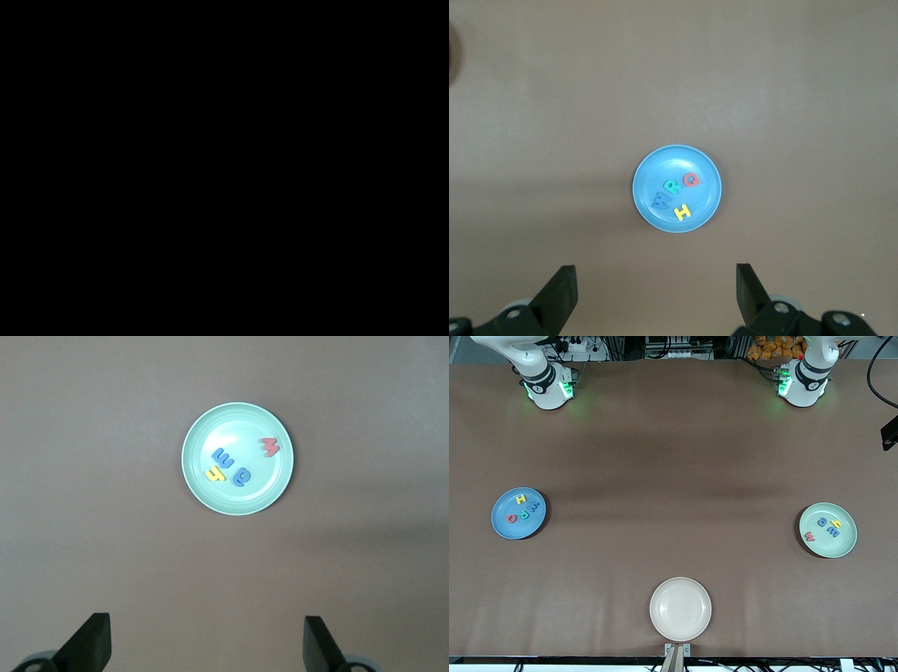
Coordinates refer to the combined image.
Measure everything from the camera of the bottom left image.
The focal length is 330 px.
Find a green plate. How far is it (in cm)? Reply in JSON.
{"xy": [239, 418], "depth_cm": 58.5}
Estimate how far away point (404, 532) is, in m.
0.597
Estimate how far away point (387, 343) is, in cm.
54.6
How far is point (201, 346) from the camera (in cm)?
58.1
